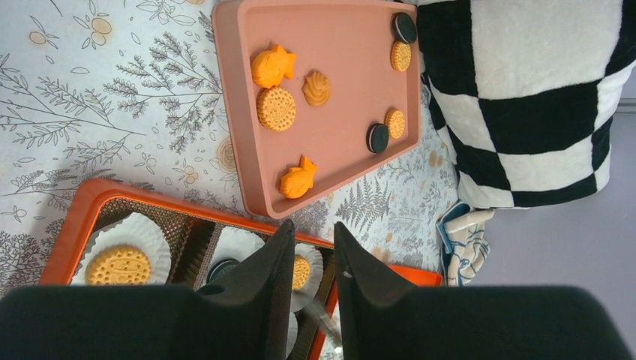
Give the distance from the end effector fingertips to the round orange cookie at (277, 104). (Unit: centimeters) 22.7 cm
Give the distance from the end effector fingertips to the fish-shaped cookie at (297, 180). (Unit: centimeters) 23.2 cm
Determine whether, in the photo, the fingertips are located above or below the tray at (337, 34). below
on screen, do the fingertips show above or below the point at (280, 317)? above
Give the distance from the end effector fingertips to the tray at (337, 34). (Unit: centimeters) 33.2 cm
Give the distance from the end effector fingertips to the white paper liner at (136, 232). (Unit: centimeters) 21.3 cm
